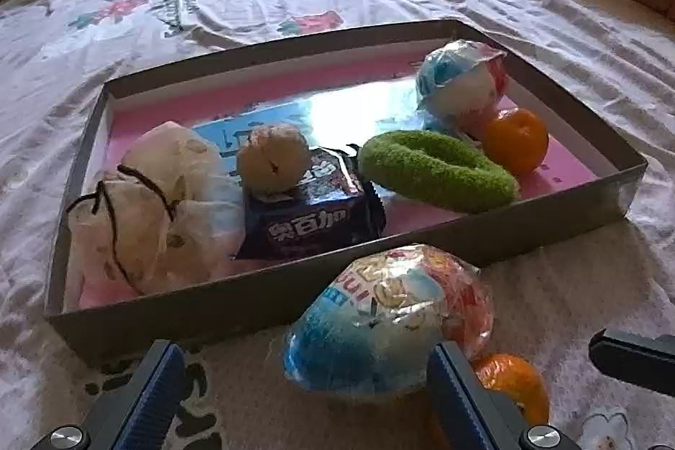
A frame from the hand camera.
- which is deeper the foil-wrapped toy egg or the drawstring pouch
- The drawstring pouch
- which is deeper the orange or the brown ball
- The brown ball
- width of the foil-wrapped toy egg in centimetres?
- Around 4.4 cm
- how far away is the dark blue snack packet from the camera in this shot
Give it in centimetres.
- Around 18.4 cm
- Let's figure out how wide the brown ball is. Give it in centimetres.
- Around 3.2 cm
